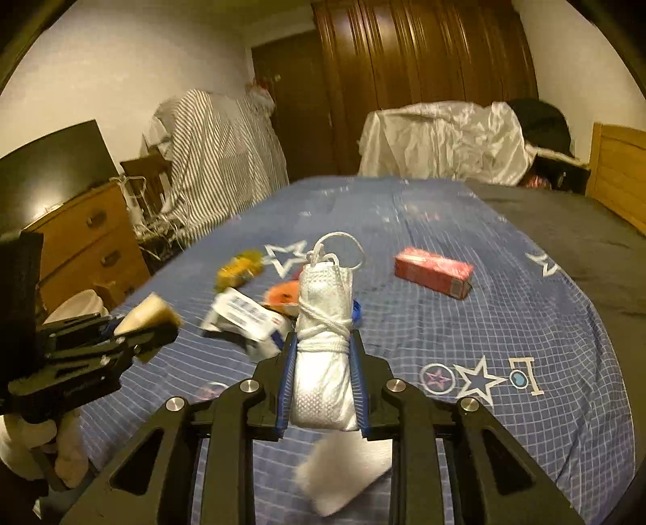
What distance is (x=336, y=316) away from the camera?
11.3 centimetres

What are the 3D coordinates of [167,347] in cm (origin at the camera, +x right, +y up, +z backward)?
(-21.7, -10.1, -28.8)

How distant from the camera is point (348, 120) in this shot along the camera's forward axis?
65.52 inches

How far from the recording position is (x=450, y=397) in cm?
19.2

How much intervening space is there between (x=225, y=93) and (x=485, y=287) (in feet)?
8.114

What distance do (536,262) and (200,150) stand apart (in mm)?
1572

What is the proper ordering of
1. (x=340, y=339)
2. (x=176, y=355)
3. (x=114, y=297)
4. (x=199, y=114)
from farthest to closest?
(x=199, y=114), (x=114, y=297), (x=176, y=355), (x=340, y=339)

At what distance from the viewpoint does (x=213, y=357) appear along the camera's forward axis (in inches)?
10.69

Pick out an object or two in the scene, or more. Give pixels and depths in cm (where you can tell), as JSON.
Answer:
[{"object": "rolled white face mask", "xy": [323, 343], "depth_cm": 10.6}, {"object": "wooden drawer chest", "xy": [89, 246]}]

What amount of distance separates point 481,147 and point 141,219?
6.348 feet

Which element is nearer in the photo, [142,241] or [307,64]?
[142,241]

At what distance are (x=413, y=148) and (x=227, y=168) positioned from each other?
1.120 m

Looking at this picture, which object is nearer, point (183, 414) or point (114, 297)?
point (183, 414)

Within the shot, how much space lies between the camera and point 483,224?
537mm

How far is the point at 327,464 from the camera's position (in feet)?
0.510

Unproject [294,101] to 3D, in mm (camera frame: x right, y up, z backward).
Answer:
(-286, 1758, -2059)

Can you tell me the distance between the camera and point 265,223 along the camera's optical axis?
0.687 meters

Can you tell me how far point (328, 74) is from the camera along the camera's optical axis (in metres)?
1.496
